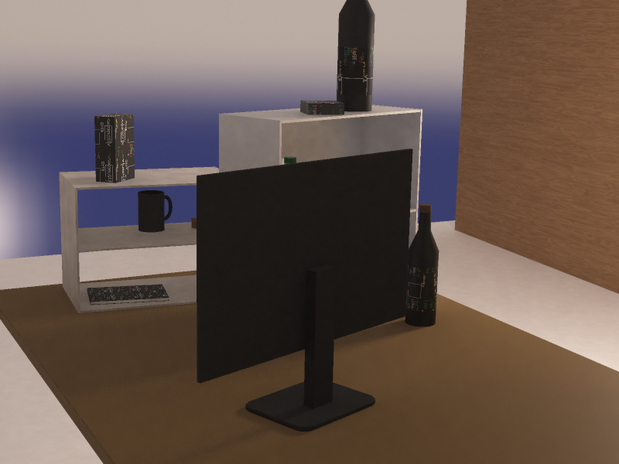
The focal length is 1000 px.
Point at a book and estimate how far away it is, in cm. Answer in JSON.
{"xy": [127, 294], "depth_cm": 265.2}
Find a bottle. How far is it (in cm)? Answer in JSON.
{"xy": [422, 274], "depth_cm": 244.2}
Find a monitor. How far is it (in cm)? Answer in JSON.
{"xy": [300, 272], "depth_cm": 185.5}
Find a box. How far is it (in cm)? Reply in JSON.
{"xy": [114, 147], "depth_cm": 252.1}
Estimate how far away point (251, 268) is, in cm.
175.6
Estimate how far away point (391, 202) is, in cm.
202.8
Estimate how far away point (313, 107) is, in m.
2.320
